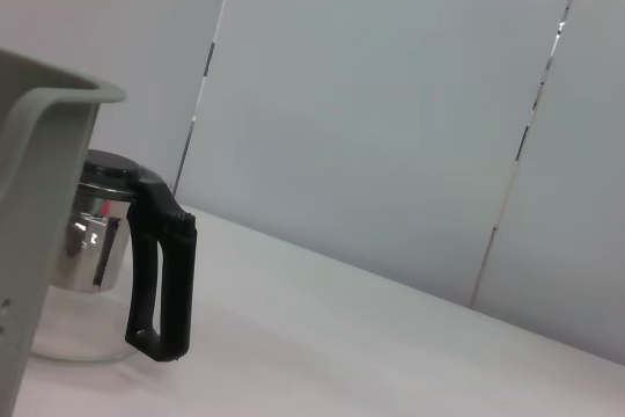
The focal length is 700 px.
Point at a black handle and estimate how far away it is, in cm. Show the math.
Pixel: (160, 222)
Edges: (159, 360), (162, 181)
Apparent size = √((162 - 159)² + (360 - 181)²) = 179 px
True size ≈ 11.1 cm
Depth = focal length · true size / apparent size = 700 · 11.1 / 179 = 43.4 cm
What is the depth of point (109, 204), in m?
0.439
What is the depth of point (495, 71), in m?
0.814
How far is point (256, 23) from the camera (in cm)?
85.7
